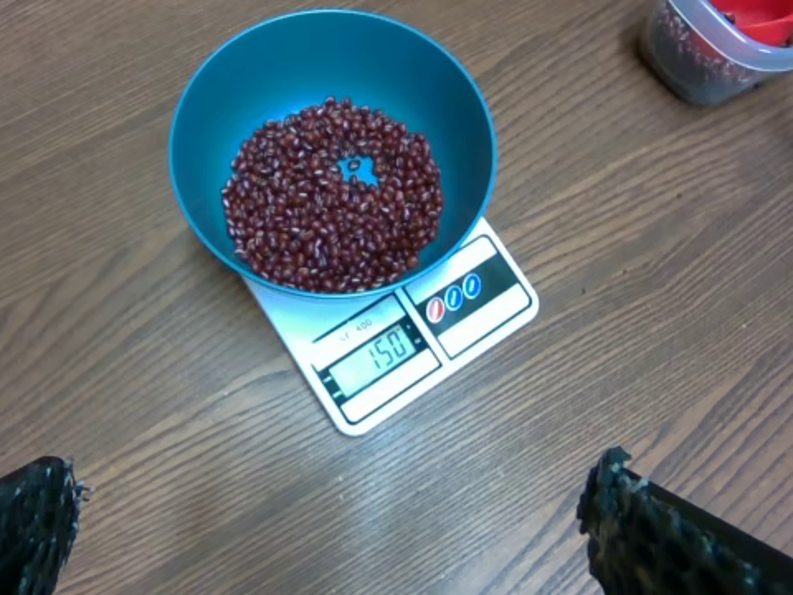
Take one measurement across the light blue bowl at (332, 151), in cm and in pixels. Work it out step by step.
True size ≈ 16.9 cm
Opposite edges: (169, 153), (496, 153)
Apparent size = 496 − 169 = 327 px
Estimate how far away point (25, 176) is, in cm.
38.1
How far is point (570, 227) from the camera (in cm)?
37.5
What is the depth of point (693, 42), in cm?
35.2
